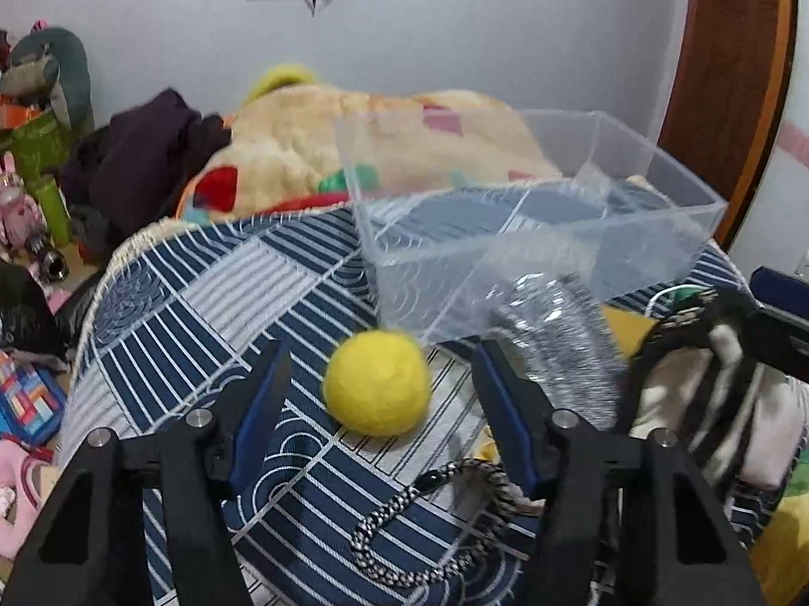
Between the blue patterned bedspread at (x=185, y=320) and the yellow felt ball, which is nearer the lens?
the yellow felt ball
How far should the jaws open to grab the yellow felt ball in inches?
1.8 inches
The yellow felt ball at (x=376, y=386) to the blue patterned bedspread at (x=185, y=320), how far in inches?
5.5 inches
